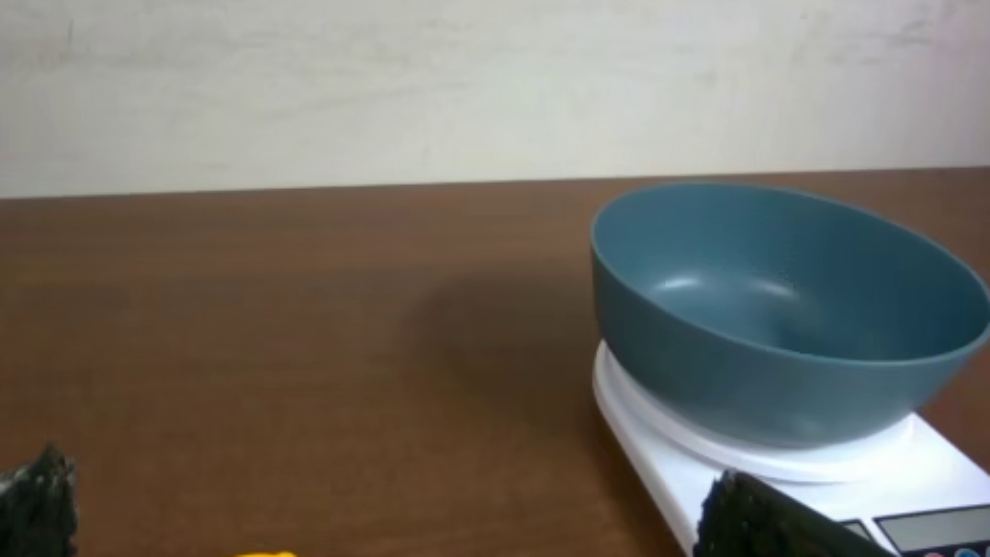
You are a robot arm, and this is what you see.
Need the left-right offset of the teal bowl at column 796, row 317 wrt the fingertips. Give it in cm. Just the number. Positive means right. 22.0
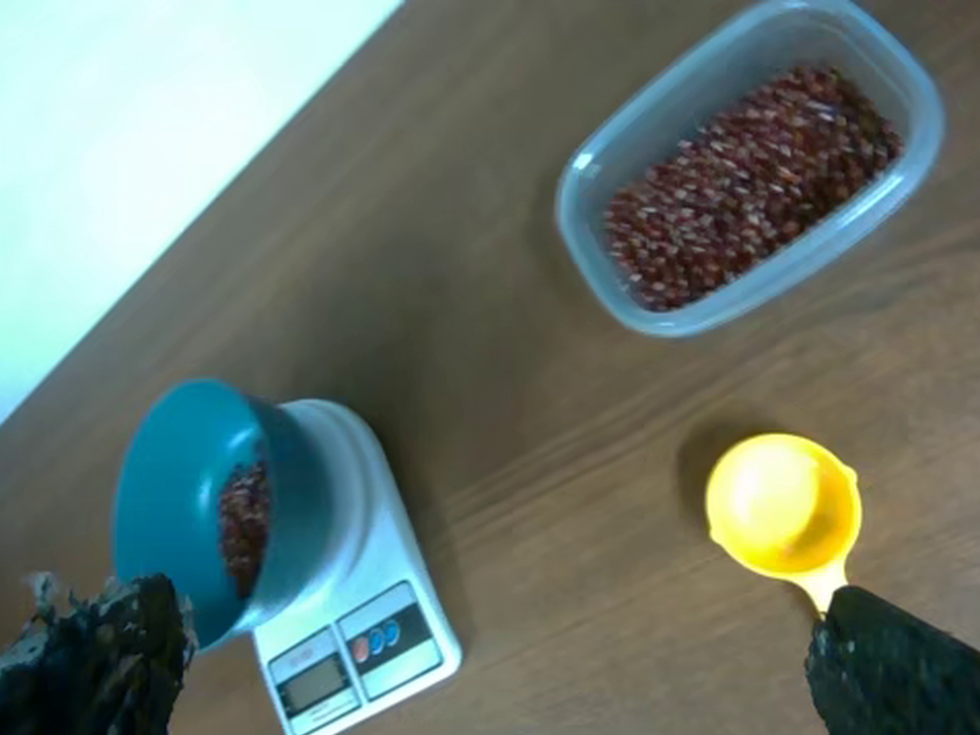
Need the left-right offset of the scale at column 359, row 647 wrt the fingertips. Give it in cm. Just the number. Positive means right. -9.7
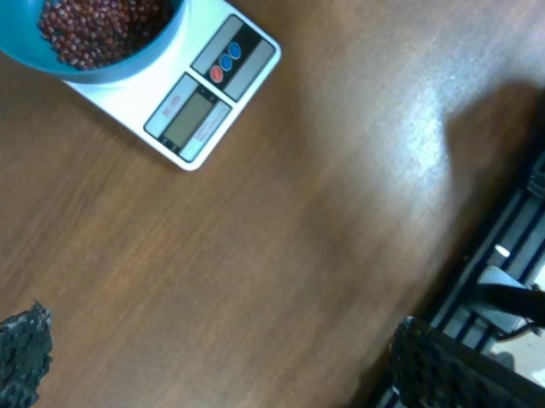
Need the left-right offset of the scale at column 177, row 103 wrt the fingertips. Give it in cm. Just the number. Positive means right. -4.7
